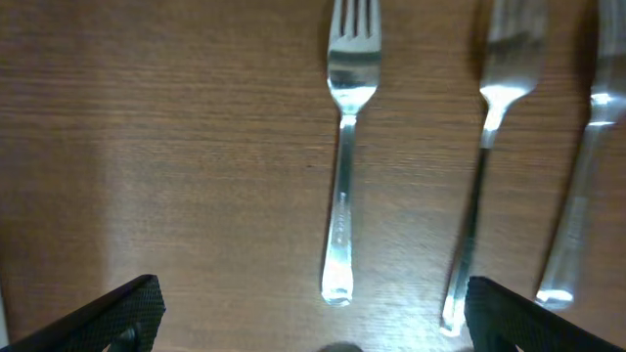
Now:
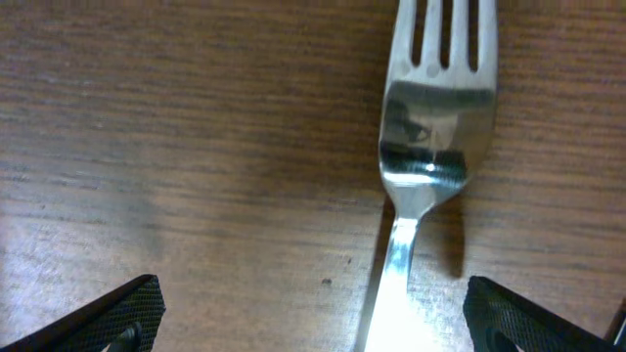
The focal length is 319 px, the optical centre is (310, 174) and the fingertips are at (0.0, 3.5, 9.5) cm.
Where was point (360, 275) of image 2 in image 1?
[327, 161]
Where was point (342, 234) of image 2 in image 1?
[315, 135]
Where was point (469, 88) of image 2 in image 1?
[367, 50]
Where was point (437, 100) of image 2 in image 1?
[355, 55]
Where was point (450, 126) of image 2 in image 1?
[362, 67]
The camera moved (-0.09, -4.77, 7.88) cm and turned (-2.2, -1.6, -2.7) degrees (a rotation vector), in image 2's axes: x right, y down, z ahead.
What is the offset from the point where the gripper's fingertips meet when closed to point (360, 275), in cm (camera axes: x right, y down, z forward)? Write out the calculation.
In image 1: (327, 161)
Lens distortion: small
With the camera's turn undone = (327, 161) rotated by (2.2, 1.6, 2.7) degrees = (337, 150)
Parallax in y = 150 - 275 = -125 px
Pixels from centre = 150 - 174 = -24 px
Depth = (focal length * move down - pixels from centre * move ahead) / parallax = (319 * (-4.77) - (-24) * 7.88) / (-125) = (-1521.63 - (-189.12)) / (-125) = -1332.51 / (-125) = 10.7 cm
Right of the camera = (x - centre x) * depth / focal length = (360 - 310) * 10.7 / 319 = 1.7 cm
Down from the camera = (y - centre y) * depth / focal length = (275 - 174) * 10.7 / 319 = 3.4 cm
From the fingertips = (right, down, depth) - fingertips = (1.7, 3.4, 10.7) - (0.0, 3.5, 9.5) = (1.7, -0.1, 1.2) cm
Would closing now pinch that exact spot? maybe
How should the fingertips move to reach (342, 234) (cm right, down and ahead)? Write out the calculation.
In image 1: (315, 135)
Lens distortion: small
With the camera's turn undone = (315, 135) rotated by (2.2, 1.6, 2.7) degrees = (326, 123)
Parallax in y = 123 - 234 = -111 px
Pixels from centre = 123 - 174 = -51 px
Depth = (focal length * move down - pixels from centre * move ahead) / parallax = (319 * (-4.77) - (-51) * 7.88) / (-111) = (-1521.63 - (-401.88)) / (-111) = -1119.75 / (-111) = 10.1 cm
Right of the camera = (x - centre x) * depth / focal length = (342 - 310) * 10.1 / 319 = 1.0 cm
Down from the camera = (y - centre y) * depth / focal length = (234 - 174) * 10.1 / 319 = 1.9 cm
From the fingertips = (right, down, depth) - fingertips = (1.0, 1.9, 10.1) - (0.0, 3.5, 9.5) = (1.0, -1.6, 0.6) cm
Would closing now pinch that exact spot? maybe
